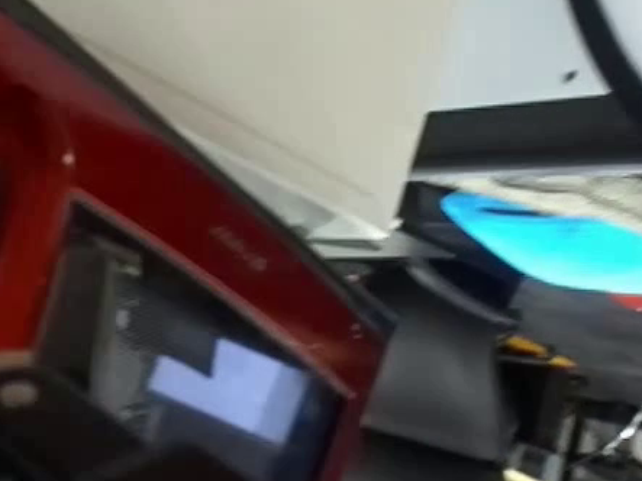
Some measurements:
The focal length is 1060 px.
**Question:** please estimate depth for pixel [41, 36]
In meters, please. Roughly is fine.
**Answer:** About 0.33 m.

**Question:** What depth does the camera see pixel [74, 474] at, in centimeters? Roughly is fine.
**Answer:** About 10 cm.

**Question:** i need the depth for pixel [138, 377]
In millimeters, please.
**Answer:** About 458 mm.

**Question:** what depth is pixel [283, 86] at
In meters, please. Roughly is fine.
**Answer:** About 0.60 m.

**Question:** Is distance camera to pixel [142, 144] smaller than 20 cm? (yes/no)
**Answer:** No.

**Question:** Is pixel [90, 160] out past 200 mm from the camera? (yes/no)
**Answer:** Yes.

